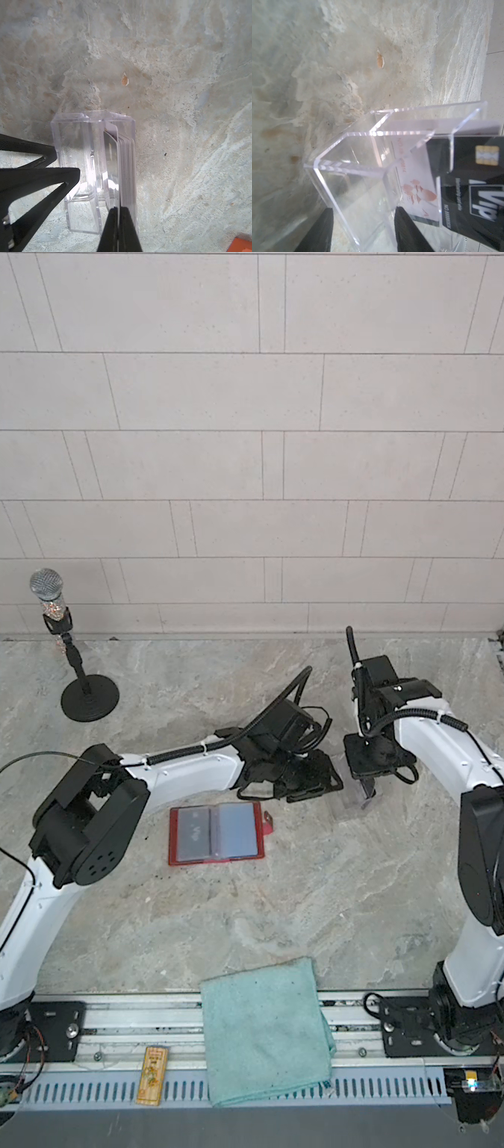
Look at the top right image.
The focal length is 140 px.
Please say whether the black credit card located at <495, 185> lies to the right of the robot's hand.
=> yes
